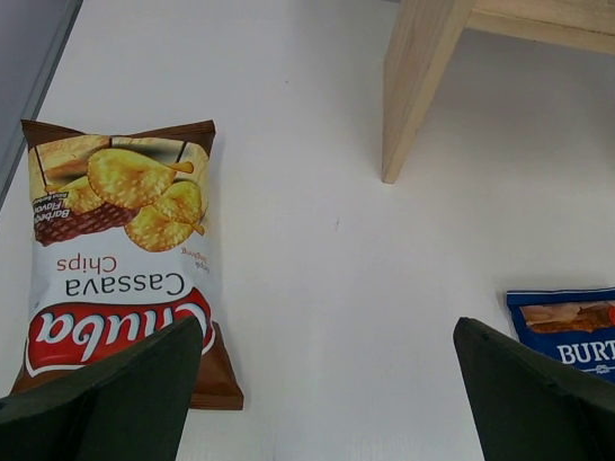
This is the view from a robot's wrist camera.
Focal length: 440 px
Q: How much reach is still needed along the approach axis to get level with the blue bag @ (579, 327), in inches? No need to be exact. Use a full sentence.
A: The forward distance from the fingertips along the gripper's pointing direction to the blue bag @ (579, 327) is 6in.
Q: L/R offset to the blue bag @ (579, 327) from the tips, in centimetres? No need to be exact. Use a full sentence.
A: Seen from the wrist camera, the blue bag @ (579, 327) is offset from the fingertips by 24cm to the right.
